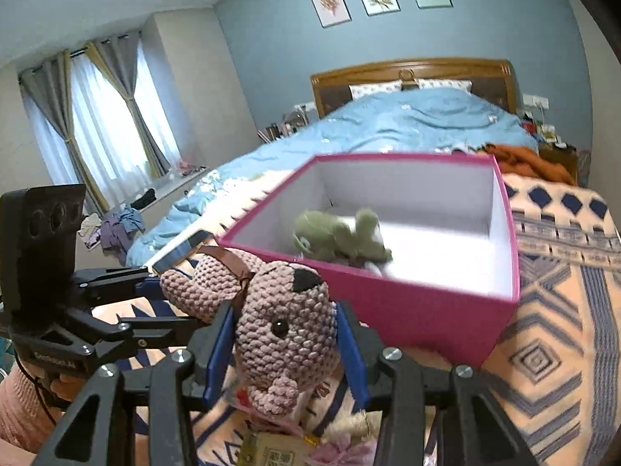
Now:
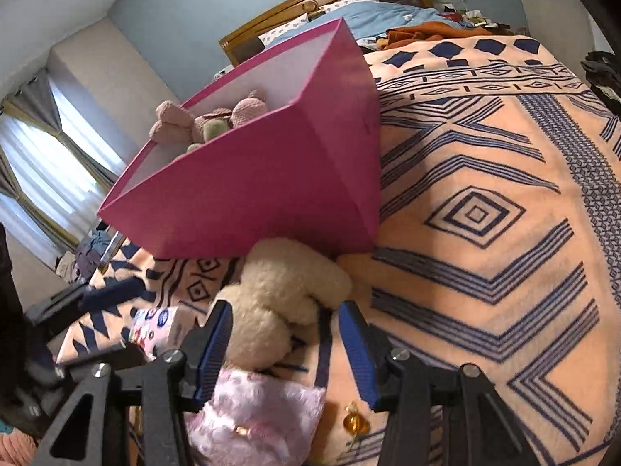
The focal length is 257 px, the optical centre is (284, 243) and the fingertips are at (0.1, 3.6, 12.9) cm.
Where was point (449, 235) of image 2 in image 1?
[519, 371]
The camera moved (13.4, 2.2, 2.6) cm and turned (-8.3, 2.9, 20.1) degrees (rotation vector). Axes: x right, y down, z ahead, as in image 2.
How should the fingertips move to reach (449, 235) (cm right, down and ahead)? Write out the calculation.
Same point in image 1: (519, 371)
Lens distortion: too large to triangulate
Estimated depth ~ 13.1 cm
Right of the camera ~ 9.9 cm
Down from the camera ~ -0.5 cm
From the fingertips = (right, down, depth) - fingertips = (9.9, -0.5, 13.1) - (0.1, 3.6, 12.9) = (9.8, -4.1, 0.2) cm
Would the fingertips close on that exact spot? no
